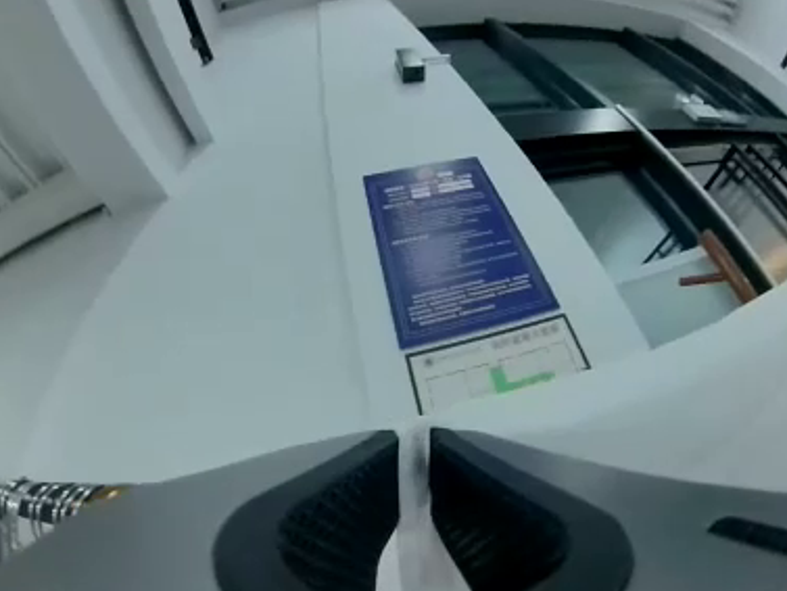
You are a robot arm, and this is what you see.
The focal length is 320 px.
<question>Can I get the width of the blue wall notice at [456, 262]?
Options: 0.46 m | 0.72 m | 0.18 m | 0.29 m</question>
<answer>0.29 m</answer>
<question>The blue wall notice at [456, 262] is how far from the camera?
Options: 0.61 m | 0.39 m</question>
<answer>0.61 m</answer>
